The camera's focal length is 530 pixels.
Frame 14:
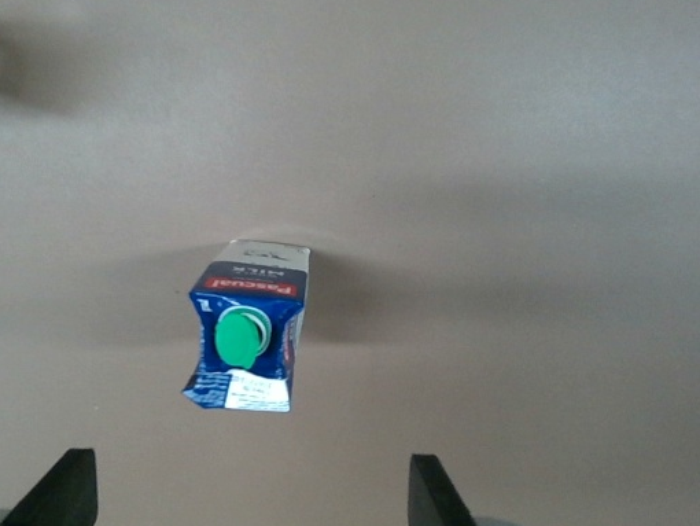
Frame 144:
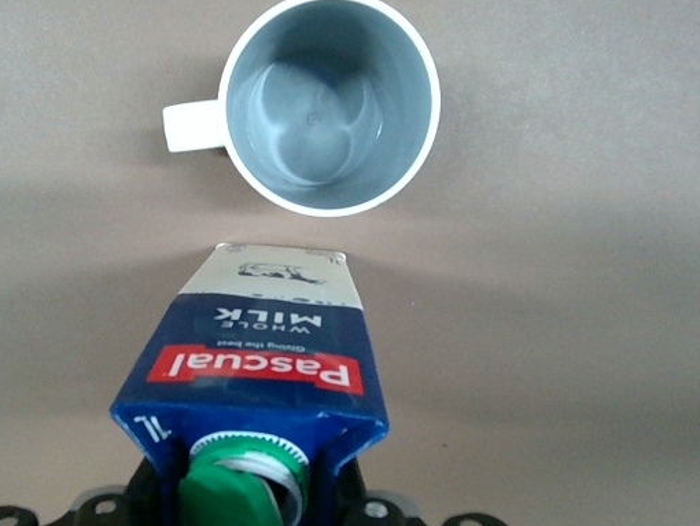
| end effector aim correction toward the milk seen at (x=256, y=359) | Right 2mm and up 43mm. |
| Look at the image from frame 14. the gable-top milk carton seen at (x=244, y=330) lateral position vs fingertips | Left 14mm. |
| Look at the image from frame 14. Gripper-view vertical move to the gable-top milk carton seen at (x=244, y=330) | Up. |
